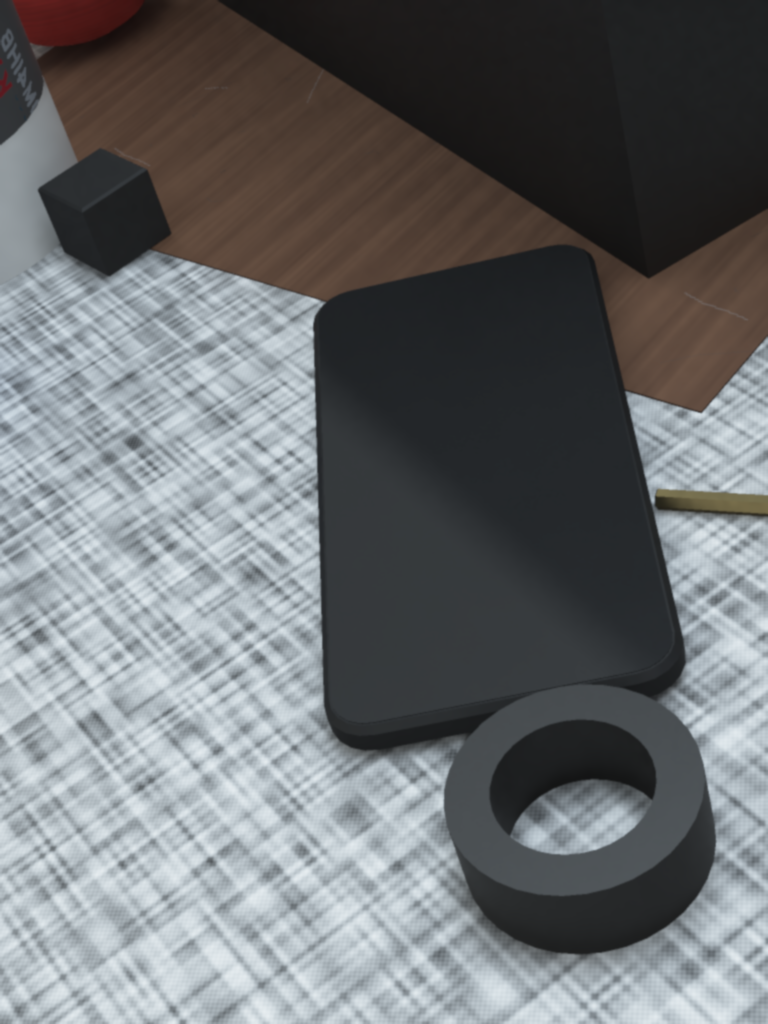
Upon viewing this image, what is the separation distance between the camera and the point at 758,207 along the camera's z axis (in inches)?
19.36

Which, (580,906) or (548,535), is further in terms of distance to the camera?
(548,535)

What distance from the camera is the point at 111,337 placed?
525mm

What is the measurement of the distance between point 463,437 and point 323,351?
5.8 cm

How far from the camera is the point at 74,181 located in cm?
54.4

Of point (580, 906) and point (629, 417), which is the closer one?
point (580, 906)

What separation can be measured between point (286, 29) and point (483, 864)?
0.371m

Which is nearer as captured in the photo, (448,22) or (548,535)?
(548,535)

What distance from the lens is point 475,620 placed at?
395mm

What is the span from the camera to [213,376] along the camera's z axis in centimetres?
49.9

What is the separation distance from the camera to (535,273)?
483 millimetres

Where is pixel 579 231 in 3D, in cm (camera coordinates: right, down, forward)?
(5.5, -7.8, 50.5)

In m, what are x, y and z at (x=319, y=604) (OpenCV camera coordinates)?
(-0.015, 0.022, 0.423)

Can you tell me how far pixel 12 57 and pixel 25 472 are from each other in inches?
5.33

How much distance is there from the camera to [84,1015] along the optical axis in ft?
1.164

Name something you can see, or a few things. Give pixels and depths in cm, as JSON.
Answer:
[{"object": "cube", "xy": [105, 211], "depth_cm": 53.6}]

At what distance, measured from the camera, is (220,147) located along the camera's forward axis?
588mm

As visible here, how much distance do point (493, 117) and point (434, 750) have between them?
210 mm
